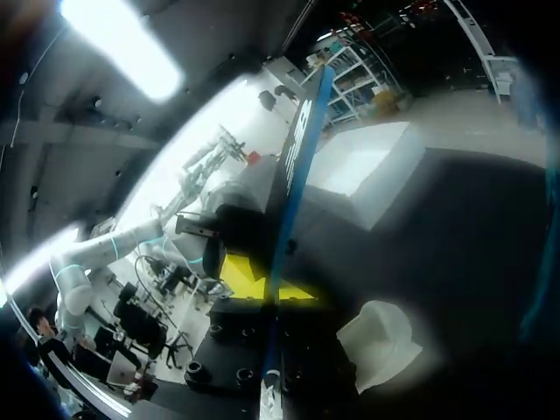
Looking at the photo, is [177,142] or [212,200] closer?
[212,200]

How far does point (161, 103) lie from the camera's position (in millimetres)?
3107

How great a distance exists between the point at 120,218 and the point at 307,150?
560.1cm

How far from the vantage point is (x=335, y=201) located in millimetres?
408

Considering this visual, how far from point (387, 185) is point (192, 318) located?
304.9 centimetres

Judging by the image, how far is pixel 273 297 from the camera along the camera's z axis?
3.51 inches

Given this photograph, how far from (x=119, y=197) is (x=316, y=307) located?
18.033ft

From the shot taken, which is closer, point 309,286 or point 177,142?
point 309,286

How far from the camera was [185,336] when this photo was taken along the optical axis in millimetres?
2060

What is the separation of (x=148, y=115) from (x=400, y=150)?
15.067 feet

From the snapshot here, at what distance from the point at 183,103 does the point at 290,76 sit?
9.699ft

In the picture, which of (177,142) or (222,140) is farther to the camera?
(177,142)

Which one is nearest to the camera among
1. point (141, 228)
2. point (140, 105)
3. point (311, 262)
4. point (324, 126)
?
point (311, 262)

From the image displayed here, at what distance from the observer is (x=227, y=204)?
0.702 feet

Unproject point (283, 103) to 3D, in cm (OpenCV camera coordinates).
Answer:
(22.4, -281.0, 422.0)

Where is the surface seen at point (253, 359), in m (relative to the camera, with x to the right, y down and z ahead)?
(-0.008, 0.053, 0.051)

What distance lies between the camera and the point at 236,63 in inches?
145.09

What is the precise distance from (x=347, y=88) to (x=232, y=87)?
2.818m

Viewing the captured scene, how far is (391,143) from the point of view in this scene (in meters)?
0.356

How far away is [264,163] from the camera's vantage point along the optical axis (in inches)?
95.89

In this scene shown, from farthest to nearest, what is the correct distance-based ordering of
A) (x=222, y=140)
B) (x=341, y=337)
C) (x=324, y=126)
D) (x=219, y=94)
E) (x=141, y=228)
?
(x=324, y=126) → (x=219, y=94) → (x=222, y=140) → (x=141, y=228) → (x=341, y=337)

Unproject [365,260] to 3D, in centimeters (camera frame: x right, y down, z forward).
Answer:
(17.2, 9.2, 31.3)

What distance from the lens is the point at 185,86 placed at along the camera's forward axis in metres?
3.313
